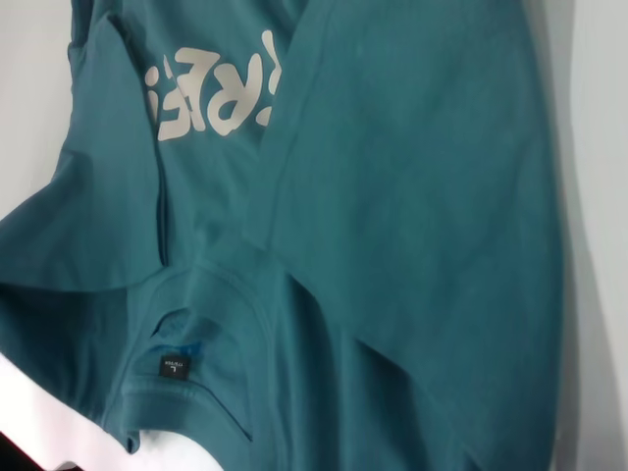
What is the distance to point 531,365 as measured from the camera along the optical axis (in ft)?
0.670

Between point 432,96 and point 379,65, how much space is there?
0.098 feet

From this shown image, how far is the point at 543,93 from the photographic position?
0.208 metres

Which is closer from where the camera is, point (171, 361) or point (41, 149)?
point (171, 361)

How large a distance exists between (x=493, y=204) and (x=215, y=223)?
182 mm

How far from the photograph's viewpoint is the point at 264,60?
32.8 cm

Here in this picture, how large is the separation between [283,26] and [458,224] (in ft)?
0.507

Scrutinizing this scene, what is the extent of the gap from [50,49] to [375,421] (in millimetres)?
510

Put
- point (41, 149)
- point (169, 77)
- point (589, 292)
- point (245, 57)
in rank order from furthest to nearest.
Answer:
point (41, 149) → point (169, 77) → point (245, 57) → point (589, 292)

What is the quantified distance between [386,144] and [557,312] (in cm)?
9.5

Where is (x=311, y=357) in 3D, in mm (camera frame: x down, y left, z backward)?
(56, 4, -279)

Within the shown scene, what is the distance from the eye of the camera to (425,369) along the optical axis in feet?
0.756

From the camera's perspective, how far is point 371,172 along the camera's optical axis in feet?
0.832

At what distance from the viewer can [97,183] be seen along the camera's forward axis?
45.6 cm

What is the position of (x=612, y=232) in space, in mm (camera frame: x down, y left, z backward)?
(-2, -95, -194)

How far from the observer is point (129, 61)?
0.420 metres

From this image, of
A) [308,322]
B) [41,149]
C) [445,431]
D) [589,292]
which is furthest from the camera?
[41,149]

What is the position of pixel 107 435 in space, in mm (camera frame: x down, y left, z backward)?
(145, 156, -441)

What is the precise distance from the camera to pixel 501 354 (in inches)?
8.25

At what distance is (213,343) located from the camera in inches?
13.50

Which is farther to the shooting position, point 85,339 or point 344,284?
point 85,339

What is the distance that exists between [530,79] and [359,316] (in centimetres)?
11.4

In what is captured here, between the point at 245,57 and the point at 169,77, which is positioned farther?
the point at 169,77
